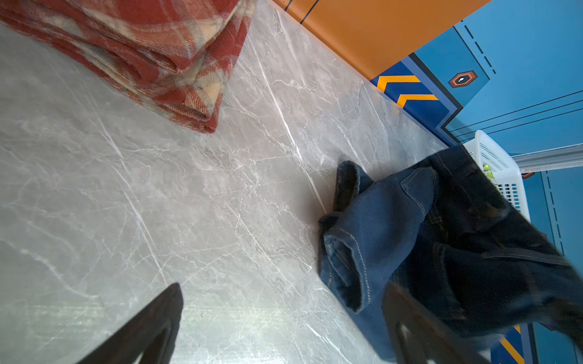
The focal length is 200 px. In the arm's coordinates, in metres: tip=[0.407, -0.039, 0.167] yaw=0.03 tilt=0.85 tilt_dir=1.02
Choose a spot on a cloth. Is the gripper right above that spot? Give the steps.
Cloth: at (162, 48)
Where the gripper would land: (208, 256)
Gap right in the image: about -0.062 m
Gap up in the image: about 0.175 m
Image right, in the arm's axes = (cos(yaw), sin(yaw)) = (cos(0.03), sin(0.03)) = (1.000, 0.030)
Image up, in the arm's axes = (-sin(yaw), cos(yaw)) = (-0.030, 1.000)
Move = gap right * image right + gap up * image up = -0.062 * (1.000, 0.030) + 0.175 * (-0.030, 1.000) = (-0.067, 0.173) m
Goal = tip + move = (0.407, -0.039) + (-0.067, 0.173) = (0.340, 0.134) m
Length of the move = sqrt((-0.067)^2 + 0.173^2) = 0.186 m
Lined up (within 0.02 m)? 0.186 >= 0.02, so no
